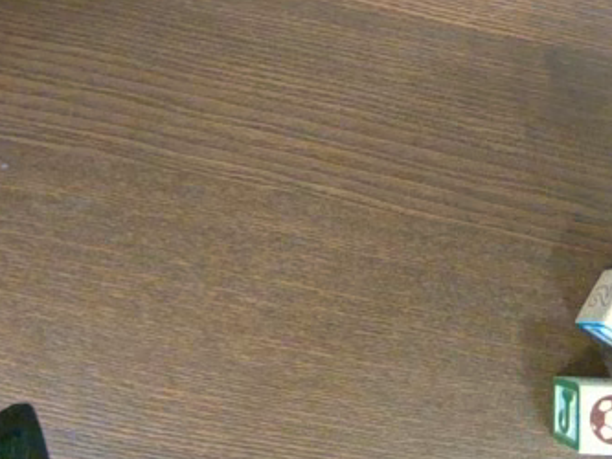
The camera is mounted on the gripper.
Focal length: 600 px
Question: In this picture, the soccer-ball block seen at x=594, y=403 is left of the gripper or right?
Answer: Right

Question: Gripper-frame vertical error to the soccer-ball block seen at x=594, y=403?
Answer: Down by 4.4 in

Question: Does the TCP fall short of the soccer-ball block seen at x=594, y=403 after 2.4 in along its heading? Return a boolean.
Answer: True

